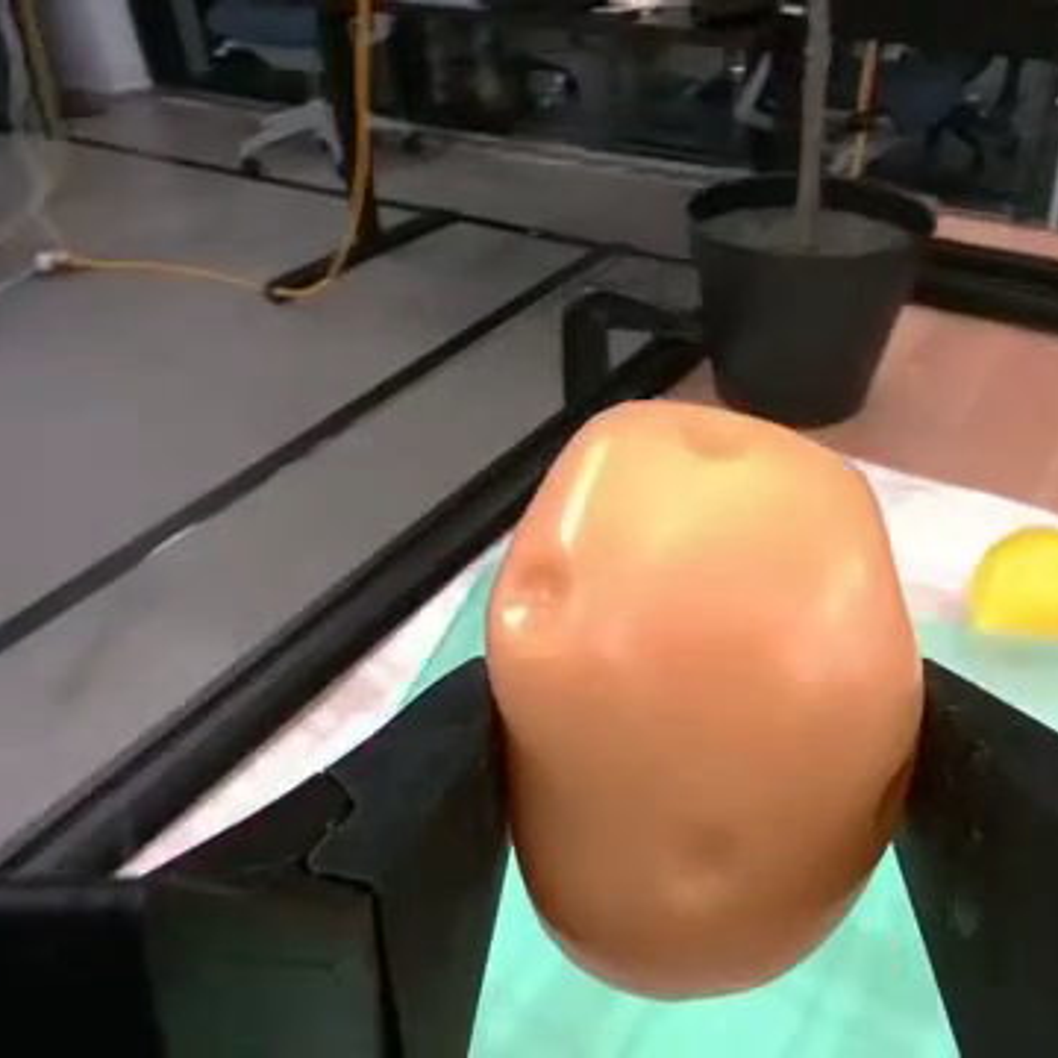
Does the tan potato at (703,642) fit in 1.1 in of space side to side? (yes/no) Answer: No
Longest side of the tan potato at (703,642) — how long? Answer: 2.2 in
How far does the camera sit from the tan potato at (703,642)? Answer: 3.2 in
